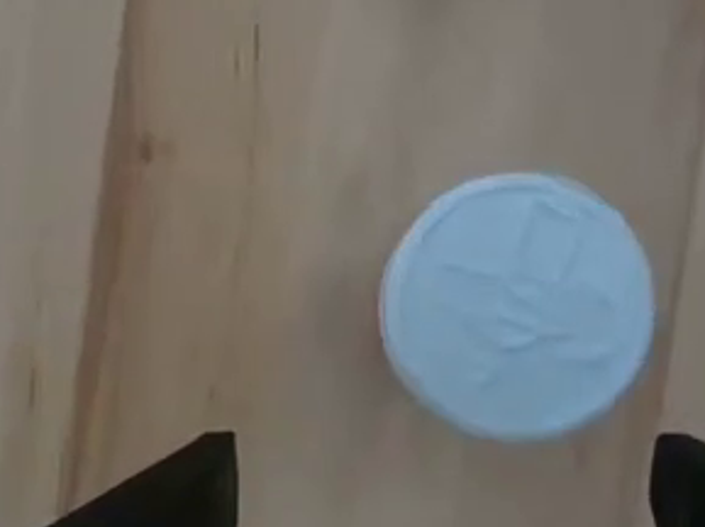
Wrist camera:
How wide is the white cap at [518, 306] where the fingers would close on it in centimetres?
Approx. 4.0 centimetres
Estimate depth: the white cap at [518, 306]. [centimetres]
Approx. 11.6 centimetres
